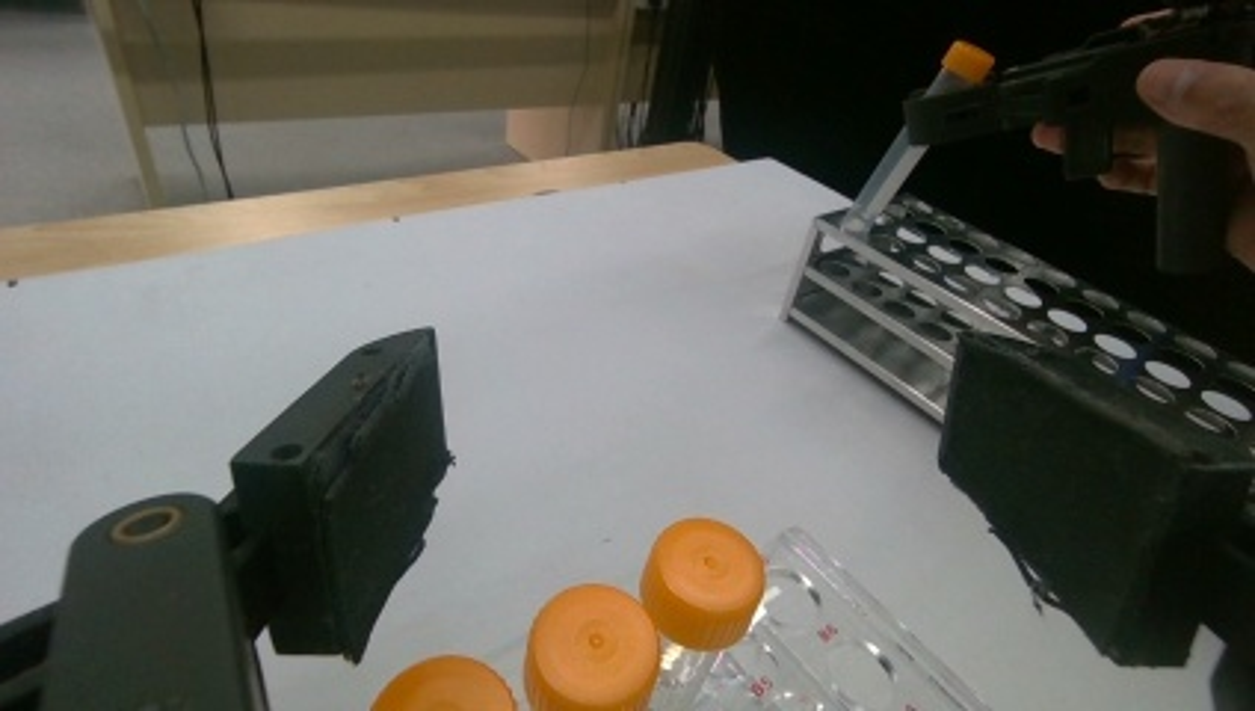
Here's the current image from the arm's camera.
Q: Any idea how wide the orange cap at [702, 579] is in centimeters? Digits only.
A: 1.9
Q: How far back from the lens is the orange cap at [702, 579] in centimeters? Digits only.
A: 11.0
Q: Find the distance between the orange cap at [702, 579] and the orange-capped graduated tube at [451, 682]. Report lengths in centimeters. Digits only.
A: 4.3
